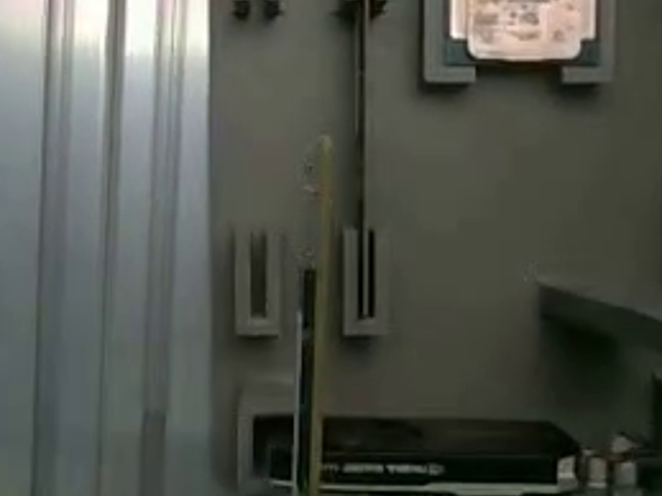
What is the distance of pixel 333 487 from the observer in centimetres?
28.8

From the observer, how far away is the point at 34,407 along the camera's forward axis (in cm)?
35.4

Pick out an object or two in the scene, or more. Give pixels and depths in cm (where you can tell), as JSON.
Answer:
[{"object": "dark expansion card", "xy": [446, 461], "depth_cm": 28.9}, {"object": "ram", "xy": [313, 389]}]

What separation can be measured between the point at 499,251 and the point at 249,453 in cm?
11.5

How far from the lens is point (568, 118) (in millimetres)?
359

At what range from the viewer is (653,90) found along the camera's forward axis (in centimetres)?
36.2

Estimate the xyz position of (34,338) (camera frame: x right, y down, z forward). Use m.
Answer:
(-0.106, 0.033, 0.354)

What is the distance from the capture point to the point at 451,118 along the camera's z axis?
14.00 inches

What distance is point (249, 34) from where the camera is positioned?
35.0 centimetres

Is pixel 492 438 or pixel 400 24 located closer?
pixel 492 438

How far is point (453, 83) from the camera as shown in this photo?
34.6cm

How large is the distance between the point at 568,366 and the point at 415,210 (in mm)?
78

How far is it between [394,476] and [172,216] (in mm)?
127

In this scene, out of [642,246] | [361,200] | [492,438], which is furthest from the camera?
[642,246]

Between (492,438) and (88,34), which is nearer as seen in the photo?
(492,438)

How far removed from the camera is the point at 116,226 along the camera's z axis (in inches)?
13.98

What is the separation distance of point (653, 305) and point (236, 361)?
14.3cm

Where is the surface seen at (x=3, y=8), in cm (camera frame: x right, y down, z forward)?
(-11.6, -8.5, 35.0)
